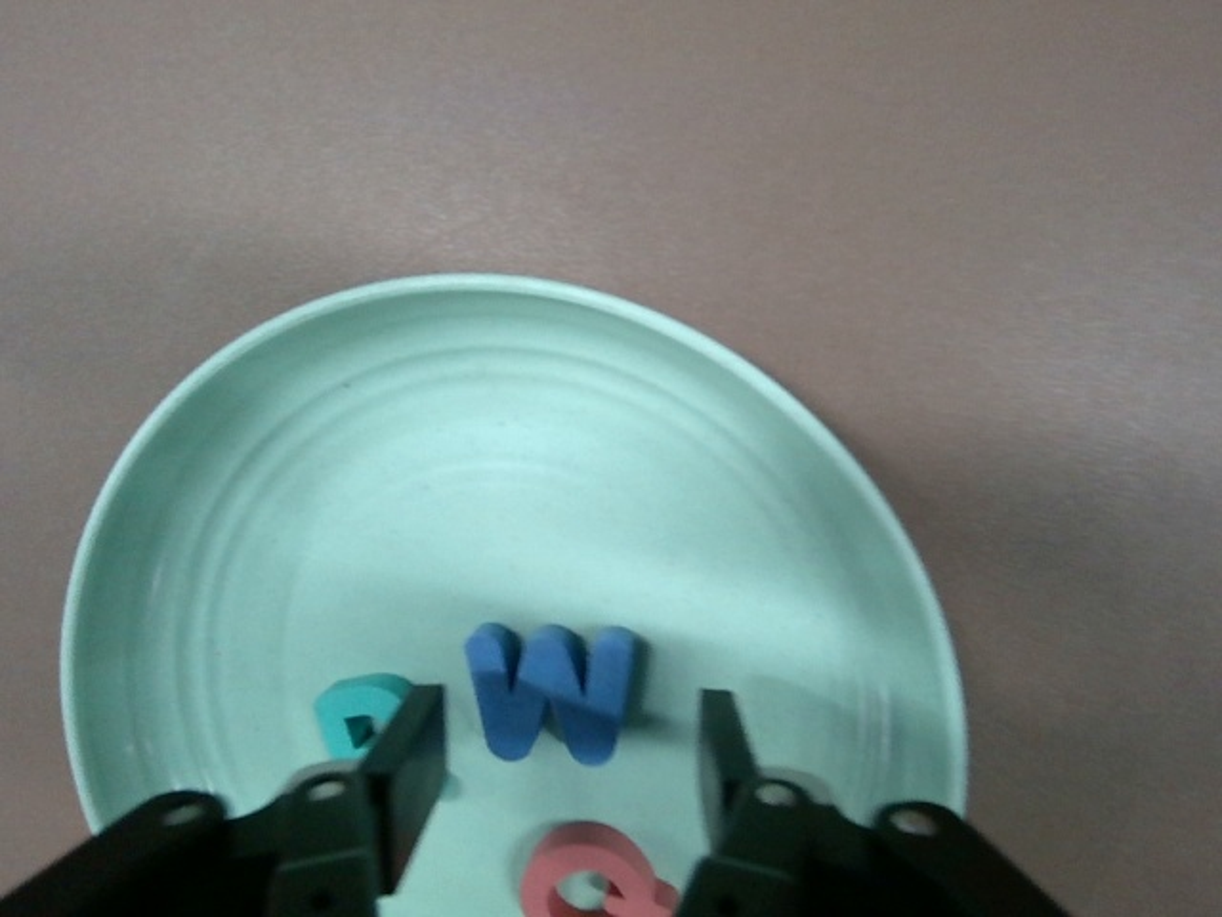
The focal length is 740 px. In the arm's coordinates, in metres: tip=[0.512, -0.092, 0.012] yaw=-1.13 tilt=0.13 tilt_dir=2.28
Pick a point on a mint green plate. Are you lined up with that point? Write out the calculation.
Mint green plate: pixel (422, 459)
Going straight down, the gripper lands at: (570, 746)
Offset right in the image ≈ -0.037 m
Offset up in the image ≈ 0.063 m
Image right, in the arm's axes = (cos(yaw), sin(yaw)) = (cos(-1.13), sin(-1.13)) = (0.427, -0.904)
Image up, in the arm's axes = (-sin(yaw), cos(yaw)) = (0.904, 0.427)
Move = offset right × image right + offset up × image up = -0.037 × (0.427, -0.904) + 0.063 × (0.904, 0.427) = (0.041, 0.060) m
Goal = tip + move = (0.512, -0.092) + (0.041, 0.060) = (0.553, -0.032) m
Distance to move = √(0.041² + 0.060²) = 0.073 m
Lined up (within 0.02 m)? 0.073 ≥ 0.02, so no
